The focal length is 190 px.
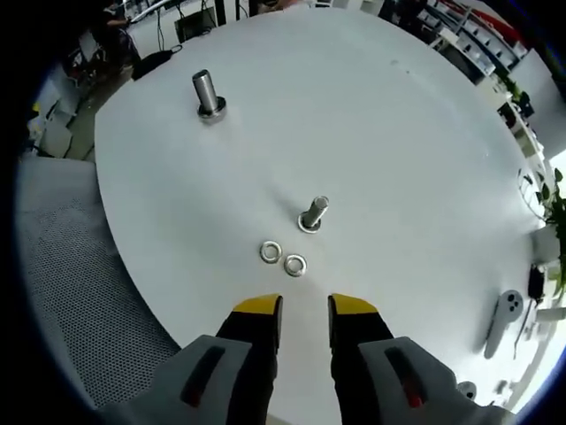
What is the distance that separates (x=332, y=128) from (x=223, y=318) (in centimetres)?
22.0

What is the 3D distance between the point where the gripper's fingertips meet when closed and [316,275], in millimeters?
24

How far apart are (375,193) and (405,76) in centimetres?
31.1

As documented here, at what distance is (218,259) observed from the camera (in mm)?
147

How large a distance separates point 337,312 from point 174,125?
0.256 metres

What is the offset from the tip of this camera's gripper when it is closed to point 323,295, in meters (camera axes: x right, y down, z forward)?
(0.011, 0.014, 0.019)

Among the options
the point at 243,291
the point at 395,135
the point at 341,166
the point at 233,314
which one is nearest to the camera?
the point at 233,314

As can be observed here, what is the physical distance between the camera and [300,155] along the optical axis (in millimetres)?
179

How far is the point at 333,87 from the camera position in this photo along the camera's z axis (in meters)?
0.215

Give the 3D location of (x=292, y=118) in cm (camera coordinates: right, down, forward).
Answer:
(-0.5, -10.7, 19.1)

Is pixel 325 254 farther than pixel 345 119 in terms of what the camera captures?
No

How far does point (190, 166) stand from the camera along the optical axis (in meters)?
0.167

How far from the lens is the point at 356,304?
87 millimetres

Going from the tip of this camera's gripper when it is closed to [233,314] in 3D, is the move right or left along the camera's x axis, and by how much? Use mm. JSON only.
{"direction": "left", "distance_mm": 41}

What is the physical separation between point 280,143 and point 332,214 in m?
0.088

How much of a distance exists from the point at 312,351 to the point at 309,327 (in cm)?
2.6

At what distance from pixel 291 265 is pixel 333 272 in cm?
3.7

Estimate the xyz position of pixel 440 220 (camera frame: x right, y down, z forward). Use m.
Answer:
(0.173, 0.009, 0.177)

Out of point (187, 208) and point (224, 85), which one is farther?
point (224, 85)

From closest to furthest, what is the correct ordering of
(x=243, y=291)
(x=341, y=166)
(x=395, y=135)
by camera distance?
(x=243, y=291)
(x=341, y=166)
(x=395, y=135)

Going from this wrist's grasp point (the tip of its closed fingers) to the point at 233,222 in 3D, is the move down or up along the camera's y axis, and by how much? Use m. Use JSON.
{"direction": "up", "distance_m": 0.047}

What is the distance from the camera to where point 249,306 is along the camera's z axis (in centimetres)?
8.3

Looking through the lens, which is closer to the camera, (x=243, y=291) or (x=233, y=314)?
(x=233, y=314)

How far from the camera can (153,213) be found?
15.1 centimetres

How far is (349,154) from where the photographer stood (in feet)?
0.606

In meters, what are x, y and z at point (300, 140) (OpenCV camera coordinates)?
(0.004, -0.076, 0.184)

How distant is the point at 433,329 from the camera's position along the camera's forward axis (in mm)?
142
